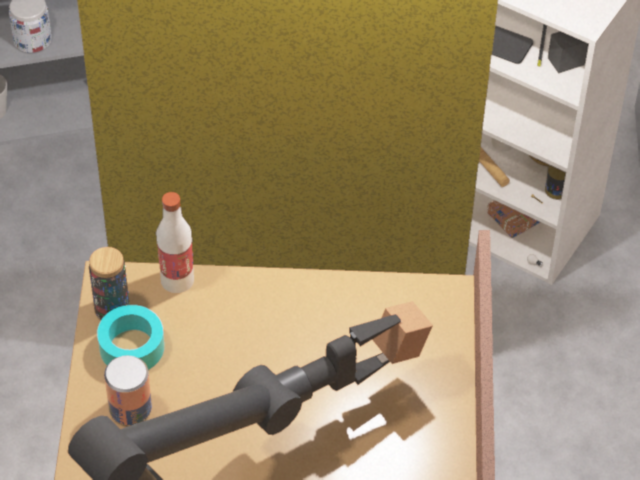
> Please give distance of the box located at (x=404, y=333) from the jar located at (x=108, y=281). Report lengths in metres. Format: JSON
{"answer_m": 0.52}
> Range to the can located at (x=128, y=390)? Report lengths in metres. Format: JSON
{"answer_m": 3.17}
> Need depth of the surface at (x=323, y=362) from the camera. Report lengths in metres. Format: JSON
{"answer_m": 3.15}
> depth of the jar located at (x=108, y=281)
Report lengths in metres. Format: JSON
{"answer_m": 3.28}
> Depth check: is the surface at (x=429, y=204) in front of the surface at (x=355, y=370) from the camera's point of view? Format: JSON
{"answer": false}
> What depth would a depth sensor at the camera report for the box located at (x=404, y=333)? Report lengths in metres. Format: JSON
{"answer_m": 3.17}
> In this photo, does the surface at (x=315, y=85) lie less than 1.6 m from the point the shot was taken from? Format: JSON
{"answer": false}
